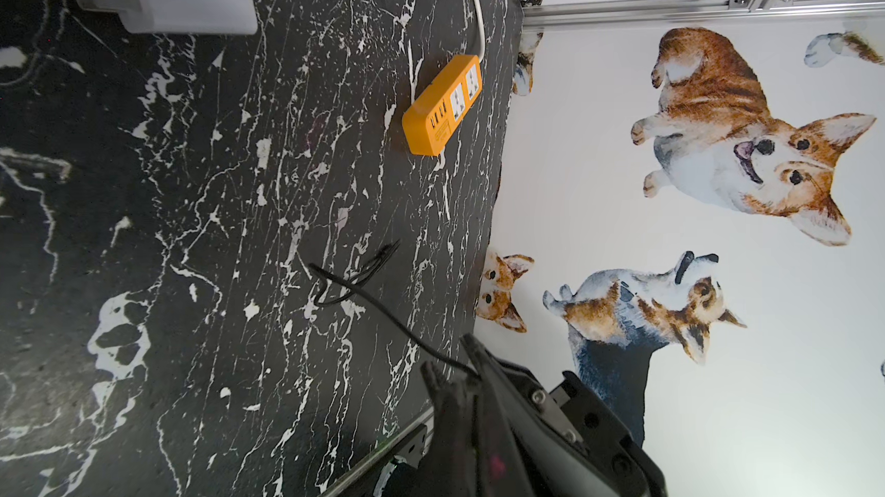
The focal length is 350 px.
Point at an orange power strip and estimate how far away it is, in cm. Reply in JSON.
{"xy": [432, 118], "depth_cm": 37.8}
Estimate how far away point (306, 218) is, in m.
0.275
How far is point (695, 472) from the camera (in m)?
0.582
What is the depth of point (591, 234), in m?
0.689
